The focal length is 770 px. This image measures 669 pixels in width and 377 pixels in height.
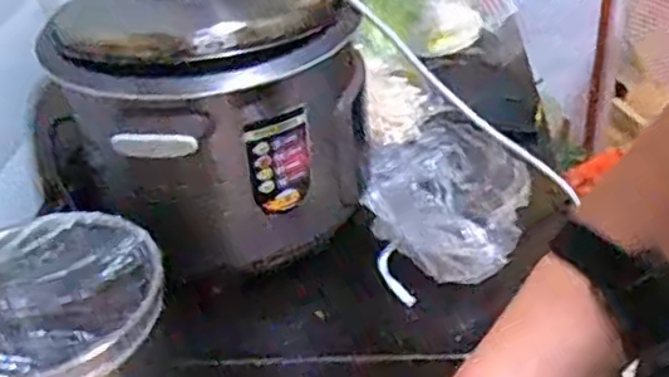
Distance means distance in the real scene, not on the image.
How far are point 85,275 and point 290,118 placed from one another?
0.197 meters

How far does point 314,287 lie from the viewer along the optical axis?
0.695 meters

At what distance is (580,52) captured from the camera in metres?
1.610

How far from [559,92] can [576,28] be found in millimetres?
139

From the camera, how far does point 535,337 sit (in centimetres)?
36.5

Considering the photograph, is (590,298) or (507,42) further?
(507,42)

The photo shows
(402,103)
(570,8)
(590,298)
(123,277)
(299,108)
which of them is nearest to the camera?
(590,298)

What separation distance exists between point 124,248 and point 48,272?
56 millimetres

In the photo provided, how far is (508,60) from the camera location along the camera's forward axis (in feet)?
3.387

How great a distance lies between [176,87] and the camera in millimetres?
572

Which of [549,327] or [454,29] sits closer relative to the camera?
[549,327]

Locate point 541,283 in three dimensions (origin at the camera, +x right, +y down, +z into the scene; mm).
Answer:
(103, 47, 375)

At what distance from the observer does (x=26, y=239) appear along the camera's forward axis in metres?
0.597

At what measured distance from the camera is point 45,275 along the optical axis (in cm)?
56.9

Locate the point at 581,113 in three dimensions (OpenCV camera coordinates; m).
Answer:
(0.569, -0.172, 1.741)

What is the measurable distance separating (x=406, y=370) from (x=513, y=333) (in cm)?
27.0

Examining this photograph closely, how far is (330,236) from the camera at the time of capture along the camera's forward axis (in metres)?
0.715

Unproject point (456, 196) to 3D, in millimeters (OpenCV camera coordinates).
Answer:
(126, 8, 787)

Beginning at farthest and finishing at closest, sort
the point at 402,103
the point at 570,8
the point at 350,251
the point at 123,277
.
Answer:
the point at 570,8 > the point at 402,103 > the point at 350,251 > the point at 123,277

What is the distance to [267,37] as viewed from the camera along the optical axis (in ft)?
1.922

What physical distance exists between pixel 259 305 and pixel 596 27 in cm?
119.5

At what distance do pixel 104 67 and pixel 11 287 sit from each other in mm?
172

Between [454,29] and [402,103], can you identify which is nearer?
[402,103]
